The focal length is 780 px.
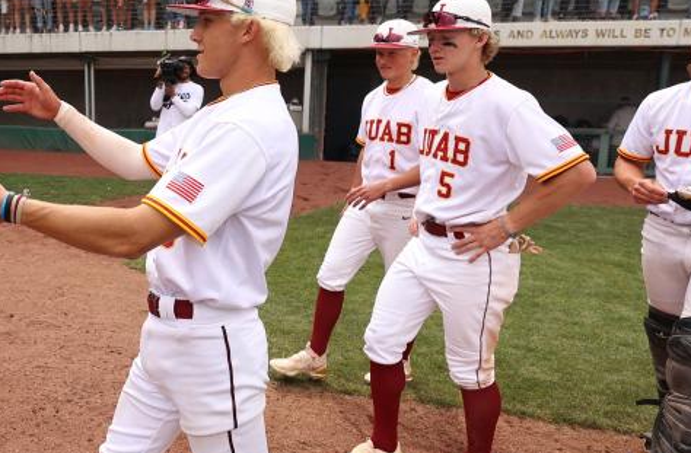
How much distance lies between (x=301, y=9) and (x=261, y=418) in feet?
53.9

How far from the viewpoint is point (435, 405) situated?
518cm

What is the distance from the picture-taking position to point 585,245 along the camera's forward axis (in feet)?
34.5

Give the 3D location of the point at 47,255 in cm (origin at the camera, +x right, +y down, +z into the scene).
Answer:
(-327, 32, 817)

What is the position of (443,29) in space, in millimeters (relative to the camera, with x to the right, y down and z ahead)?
(433, -907, 3786)

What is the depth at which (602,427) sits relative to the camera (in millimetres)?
5002

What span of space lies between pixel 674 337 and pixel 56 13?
1820 centimetres

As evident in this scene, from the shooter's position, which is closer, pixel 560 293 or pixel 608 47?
pixel 560 293

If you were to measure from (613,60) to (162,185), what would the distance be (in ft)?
63.1

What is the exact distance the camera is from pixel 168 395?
245 centimetres

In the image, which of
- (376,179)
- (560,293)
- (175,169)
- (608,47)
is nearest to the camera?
(175,169)

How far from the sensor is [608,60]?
1984cm

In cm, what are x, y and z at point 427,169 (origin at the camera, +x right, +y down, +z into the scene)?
(39, -28, 401)

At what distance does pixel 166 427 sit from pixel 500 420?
2961mm

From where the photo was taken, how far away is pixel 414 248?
4079 mm

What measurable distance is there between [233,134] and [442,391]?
3623 millimetres

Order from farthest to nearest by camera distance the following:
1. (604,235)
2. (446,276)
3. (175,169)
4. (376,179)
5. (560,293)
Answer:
(604,235) > (560,293) > (376,179) > (446,276) > (175,169)

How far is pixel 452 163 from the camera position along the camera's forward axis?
3.87 meters

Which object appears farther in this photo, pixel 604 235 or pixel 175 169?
pixel 604 235

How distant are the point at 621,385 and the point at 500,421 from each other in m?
1.20

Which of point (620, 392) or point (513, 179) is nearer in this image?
point (513, 179)

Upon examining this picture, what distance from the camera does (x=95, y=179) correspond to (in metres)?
14.0

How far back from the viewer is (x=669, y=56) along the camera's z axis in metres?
18.0
